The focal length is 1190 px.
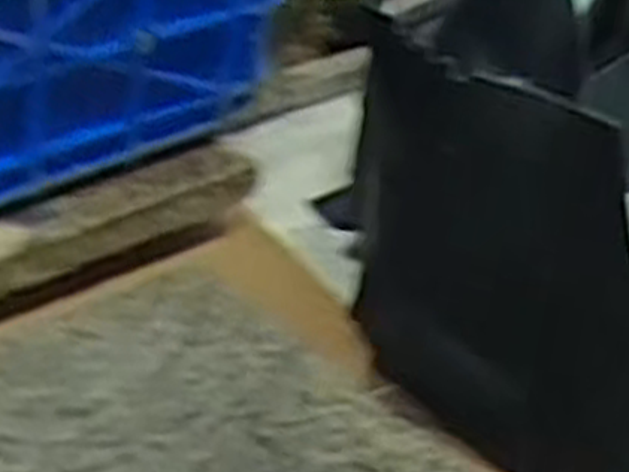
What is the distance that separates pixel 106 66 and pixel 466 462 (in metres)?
0.27

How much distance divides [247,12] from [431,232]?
0.21 meters

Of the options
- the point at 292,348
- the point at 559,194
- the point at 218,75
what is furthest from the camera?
the point at 218,75

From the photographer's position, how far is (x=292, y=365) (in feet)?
1.92

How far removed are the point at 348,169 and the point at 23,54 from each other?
272 mm

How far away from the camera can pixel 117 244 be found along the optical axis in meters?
0.65

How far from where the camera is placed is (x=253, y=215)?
0.72 m

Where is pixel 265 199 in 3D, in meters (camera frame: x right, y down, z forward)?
(-0.030, -0.022, 0.729)

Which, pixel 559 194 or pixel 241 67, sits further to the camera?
pixel 241 67

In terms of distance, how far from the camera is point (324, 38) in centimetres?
97.5

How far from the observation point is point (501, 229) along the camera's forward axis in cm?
50.3

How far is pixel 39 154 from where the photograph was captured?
2.058 ft

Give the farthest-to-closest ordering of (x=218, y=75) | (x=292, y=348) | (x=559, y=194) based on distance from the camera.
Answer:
(x=218, y=75) → (x=292, y=348) → (x=559, y=194)

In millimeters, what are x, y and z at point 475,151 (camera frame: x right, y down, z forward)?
(68, -36, 503)

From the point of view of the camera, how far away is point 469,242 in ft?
1.69

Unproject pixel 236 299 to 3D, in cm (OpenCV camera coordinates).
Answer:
(-4.1, 3.3, 62.6)

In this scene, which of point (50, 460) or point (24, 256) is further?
point (24, 256)

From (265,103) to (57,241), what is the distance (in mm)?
271

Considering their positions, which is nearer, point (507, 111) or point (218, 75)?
point (507, 111)

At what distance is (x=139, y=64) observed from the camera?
63.0 centimetres

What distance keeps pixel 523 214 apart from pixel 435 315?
7.0 cm

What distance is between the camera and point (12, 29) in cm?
56.0

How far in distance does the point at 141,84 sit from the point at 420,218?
0.20 m
